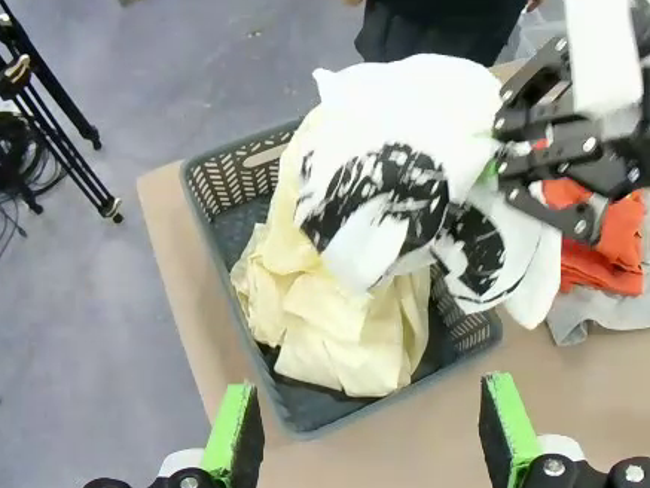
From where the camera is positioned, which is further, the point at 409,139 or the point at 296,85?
the point at 296,85

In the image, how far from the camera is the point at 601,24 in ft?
0.603

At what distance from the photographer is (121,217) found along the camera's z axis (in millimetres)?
1595

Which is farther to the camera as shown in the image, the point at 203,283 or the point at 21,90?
the point at 21,90

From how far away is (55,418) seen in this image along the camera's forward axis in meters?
1.360

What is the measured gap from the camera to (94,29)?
6.253ft

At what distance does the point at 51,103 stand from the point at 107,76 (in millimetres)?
236

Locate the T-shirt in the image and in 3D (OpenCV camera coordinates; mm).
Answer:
[384,183], at (34, -34, 304)

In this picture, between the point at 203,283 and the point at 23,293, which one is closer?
the point at 203,283

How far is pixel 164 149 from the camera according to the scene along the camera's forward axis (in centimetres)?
169.3

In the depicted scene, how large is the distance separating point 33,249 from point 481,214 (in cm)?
158.9

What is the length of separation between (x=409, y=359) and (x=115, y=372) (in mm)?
1143

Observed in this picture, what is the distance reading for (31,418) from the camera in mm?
1354

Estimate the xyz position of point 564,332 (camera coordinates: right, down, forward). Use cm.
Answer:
(27.8, 10.5, 57.9)

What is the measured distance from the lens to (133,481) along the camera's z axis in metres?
1.309

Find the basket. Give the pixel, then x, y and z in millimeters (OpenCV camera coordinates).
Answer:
[216, 176], at (-120, -74, 579)

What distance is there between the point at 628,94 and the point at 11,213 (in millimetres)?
1840

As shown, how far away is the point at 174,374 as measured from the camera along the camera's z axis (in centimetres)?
142.6

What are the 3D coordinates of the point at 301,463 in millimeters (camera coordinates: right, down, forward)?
(-28, 236, 546)
